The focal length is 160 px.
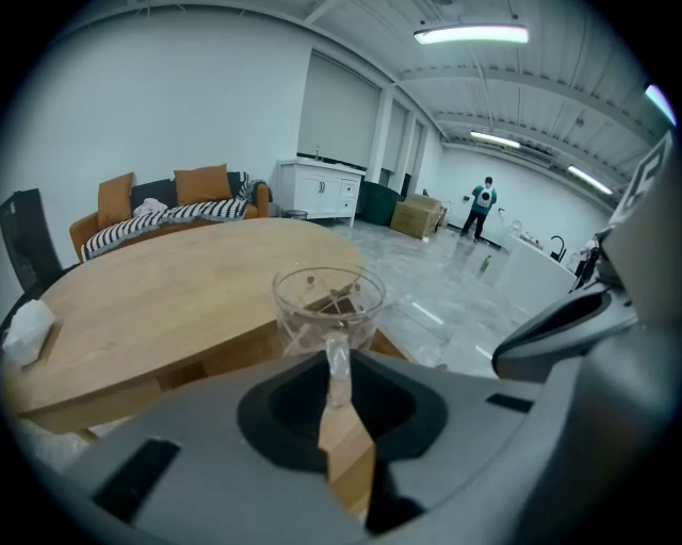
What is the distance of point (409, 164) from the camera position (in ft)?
11.826

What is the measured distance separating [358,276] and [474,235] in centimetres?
514.7

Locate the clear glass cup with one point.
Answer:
[327,307]

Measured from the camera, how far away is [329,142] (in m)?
2.072

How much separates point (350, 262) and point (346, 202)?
1.965 metres

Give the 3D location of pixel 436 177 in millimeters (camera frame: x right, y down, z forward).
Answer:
(3281, -3231, 4478)

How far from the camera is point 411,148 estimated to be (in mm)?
3346

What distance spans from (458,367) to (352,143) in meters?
3.195

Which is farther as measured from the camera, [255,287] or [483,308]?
[483,308]

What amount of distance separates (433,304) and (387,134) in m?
3.574

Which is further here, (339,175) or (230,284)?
(339,175)

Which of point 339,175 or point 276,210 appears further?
point 276,210

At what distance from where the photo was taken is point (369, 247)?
1717mm

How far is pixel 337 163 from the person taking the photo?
238.4 centimetres

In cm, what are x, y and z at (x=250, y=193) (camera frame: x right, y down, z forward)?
(-76.5, -69.5, 121.8)

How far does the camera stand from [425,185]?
4.241m

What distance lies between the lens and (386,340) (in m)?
0.277

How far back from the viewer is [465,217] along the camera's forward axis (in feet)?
14.253
